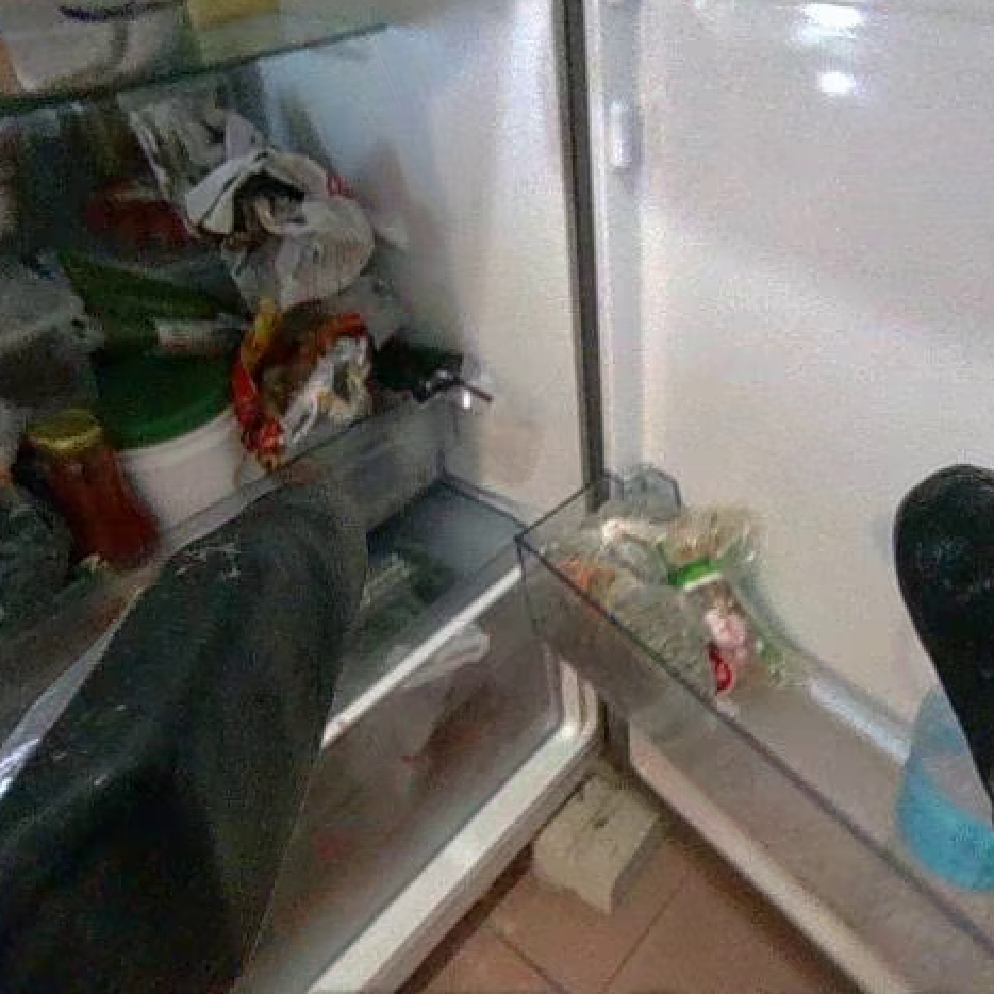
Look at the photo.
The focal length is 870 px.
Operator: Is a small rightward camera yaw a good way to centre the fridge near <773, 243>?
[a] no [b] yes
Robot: [b] yes
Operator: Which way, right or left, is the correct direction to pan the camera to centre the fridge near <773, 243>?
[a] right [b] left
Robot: [a] right
